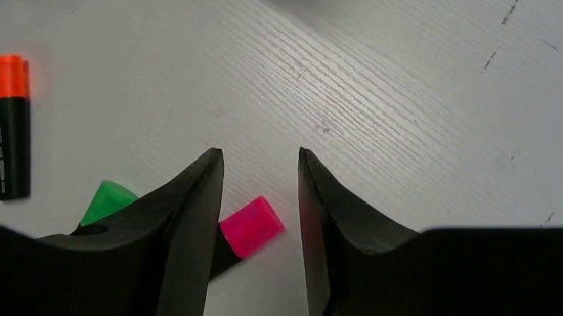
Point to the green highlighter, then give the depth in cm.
107,201, 26.2 cm

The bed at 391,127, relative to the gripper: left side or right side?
No bed in view, so I can't say.

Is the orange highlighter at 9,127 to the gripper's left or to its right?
left

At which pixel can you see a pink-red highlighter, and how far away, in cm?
248,227, 24.6 cm

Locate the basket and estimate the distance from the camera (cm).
I can't spot any basket.

